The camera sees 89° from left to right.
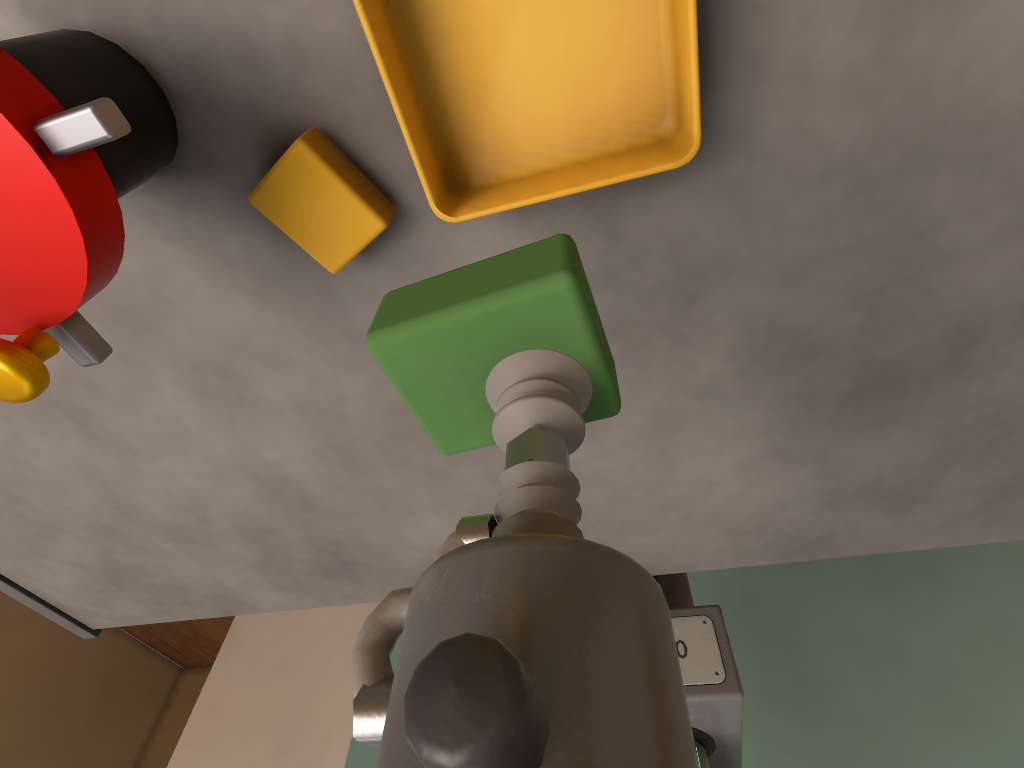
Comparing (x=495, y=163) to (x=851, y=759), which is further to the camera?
(x=851, y=759)

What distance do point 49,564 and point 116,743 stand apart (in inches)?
102.95

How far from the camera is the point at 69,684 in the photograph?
7.064ft

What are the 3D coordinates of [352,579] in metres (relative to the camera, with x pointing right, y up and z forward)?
(-0.150, -0.183, 0.491)

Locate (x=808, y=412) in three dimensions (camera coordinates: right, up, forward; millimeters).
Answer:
(187, -18, 331)

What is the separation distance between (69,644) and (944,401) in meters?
3.00

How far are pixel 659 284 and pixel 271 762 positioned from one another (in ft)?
5.76

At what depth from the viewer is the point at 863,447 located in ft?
1.15

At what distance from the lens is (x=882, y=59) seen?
0.21m

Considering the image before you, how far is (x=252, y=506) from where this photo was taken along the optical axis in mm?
423

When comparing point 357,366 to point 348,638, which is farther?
point 348,638

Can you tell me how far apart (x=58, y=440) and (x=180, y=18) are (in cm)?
32.1

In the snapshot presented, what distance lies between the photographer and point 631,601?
0.219 feet

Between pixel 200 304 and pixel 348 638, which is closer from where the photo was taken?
pixel 200 304

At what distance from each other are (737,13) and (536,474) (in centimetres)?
20.7

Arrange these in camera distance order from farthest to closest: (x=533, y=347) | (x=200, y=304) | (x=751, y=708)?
1. (x=751, y=708)
2. (x=200, y=304)
3. (x=533, y=347)

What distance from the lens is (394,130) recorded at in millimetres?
234

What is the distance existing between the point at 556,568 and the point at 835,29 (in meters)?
0.24

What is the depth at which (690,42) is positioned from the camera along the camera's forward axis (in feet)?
0.59

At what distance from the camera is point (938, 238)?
0.835 ft

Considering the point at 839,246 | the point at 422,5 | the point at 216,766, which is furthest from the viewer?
the point at 216,766

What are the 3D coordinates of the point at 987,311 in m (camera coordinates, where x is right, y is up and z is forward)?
(0.253, 0.039, 0.279)

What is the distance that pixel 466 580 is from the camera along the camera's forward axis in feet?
0.22
